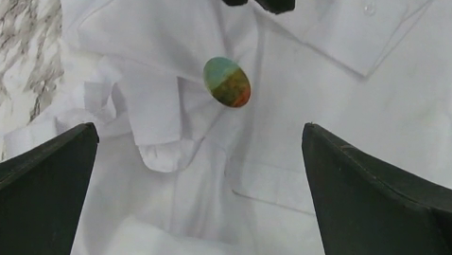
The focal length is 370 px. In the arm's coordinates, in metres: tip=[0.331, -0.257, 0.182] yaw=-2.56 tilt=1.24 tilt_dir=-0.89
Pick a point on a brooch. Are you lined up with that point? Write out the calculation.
Brooch: at (227, 81)
Where the gripper would land if lowered straight down: (258, 177)
Error right in the picture: about -0.014 m
Error up in the picture: about 0.066 m
Picture right, in the arm's axes = (cos(yaw), sin(yaw)) = (cos(-2.56), sin(-2.56)) = (-0.836, -0.549)
Picture up, in the arm's axes = (-sin(yaw), cos(yaw)) = (0.549, -0.836)
Move = error right * picture right + error up * picture up = -0.014 * (-0.836, -0.549) + 0.066 * (0.549, -0.836) = (0.048, -0.047) m
Target = tip + move = (0.331, -0.257) + (0.048, -0.047) = (0.379, -0.304) m
Length of the move = sqrt(0.048^2 + (-0.047)^2) = 0.067 m
Lined up (within 0.02 m)? 0.067 >= 0.02, so no
